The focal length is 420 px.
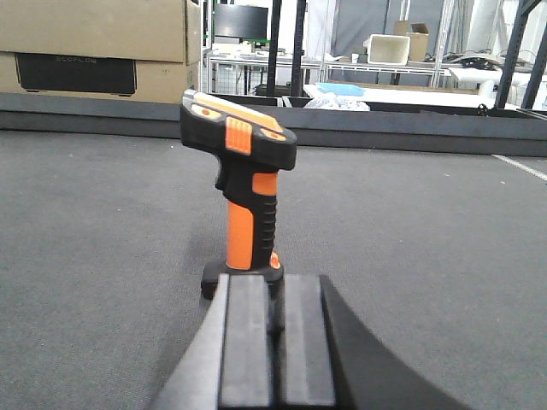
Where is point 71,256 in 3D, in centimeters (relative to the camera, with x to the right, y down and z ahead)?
(-21.4, 6.9, 44.7)

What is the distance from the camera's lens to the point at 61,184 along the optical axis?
641mm

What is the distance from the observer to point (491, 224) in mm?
596

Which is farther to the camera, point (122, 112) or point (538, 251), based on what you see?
point (122, 112)

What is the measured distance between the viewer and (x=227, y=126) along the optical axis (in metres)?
0.322

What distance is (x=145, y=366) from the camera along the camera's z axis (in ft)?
1.014

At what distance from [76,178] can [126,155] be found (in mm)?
144

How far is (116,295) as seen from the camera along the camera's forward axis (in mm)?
386

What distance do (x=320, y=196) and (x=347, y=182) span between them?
0.095m

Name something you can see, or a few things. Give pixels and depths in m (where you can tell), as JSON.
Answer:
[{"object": "scanner gun", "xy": [249, 196], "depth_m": 0.360}, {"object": "white table", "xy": [410, 96]}]

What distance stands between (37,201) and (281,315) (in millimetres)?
579

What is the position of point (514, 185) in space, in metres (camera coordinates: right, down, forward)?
(0.430, -0.010, 0.763)

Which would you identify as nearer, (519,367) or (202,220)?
(519,367)

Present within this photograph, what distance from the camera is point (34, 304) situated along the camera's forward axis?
368 millimetres

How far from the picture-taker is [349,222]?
581 millimetres

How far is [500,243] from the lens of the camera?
1.776 feet

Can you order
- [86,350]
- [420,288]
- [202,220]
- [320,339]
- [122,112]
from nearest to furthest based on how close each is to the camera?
[320,339] → [86,350] → [420,288] → [202,220] → [122,112]

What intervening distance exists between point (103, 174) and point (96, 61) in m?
0.354
